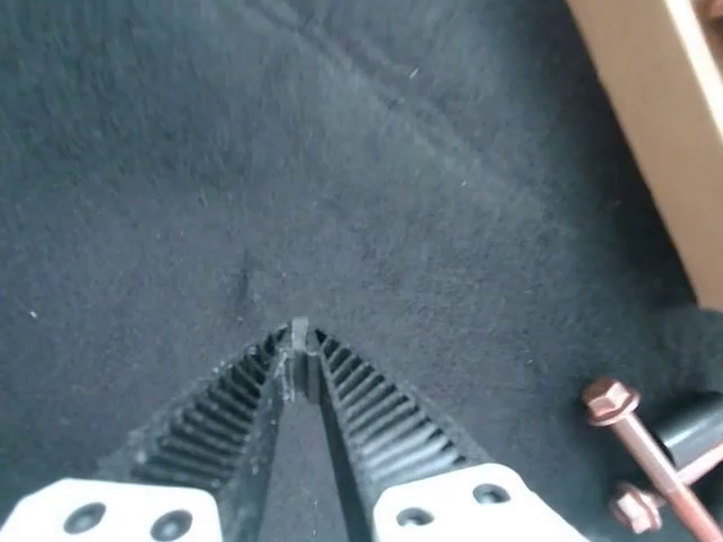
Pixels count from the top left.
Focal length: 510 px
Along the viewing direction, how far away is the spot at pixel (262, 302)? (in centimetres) About 16.3 cm
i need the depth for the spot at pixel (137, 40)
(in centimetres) About 15.3 cm
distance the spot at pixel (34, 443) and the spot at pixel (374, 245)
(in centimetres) About 12.2 cm
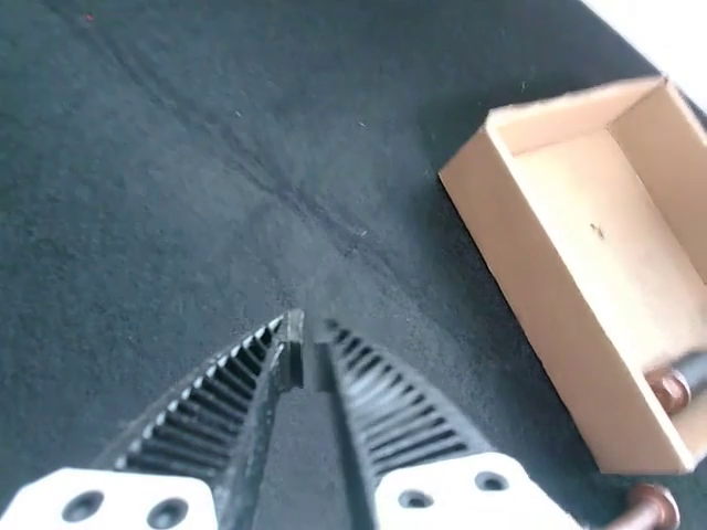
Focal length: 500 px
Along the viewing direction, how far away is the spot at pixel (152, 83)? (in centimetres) About 19.3 cm
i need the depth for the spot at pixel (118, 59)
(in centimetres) About 19.2 cm
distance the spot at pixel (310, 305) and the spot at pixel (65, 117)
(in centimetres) About 10.8 cm
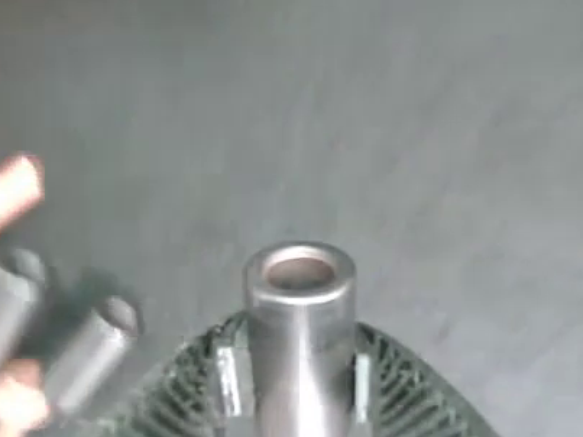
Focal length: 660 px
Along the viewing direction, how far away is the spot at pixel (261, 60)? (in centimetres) About 19.3 cm
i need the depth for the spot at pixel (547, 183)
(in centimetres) About 20.4 cm
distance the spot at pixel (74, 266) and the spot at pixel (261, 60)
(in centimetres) About 8.9 cm
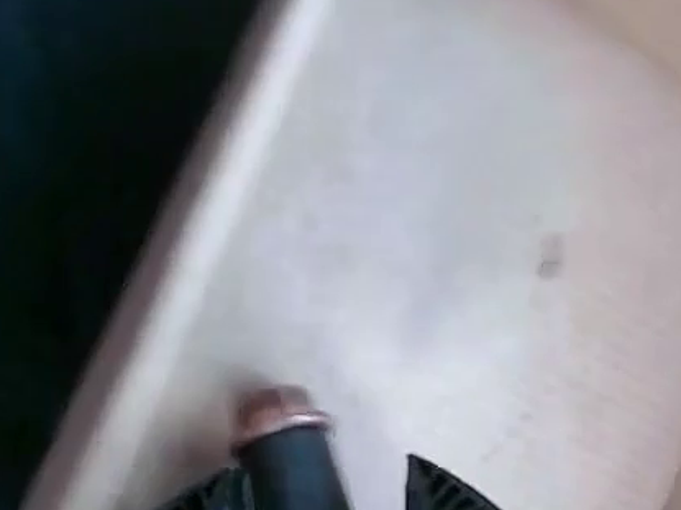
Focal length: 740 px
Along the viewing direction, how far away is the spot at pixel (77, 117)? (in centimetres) About 15.0 cm
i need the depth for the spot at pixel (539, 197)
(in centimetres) About 19.6 cm
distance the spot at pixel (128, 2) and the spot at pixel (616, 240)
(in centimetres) About 14.1 cm
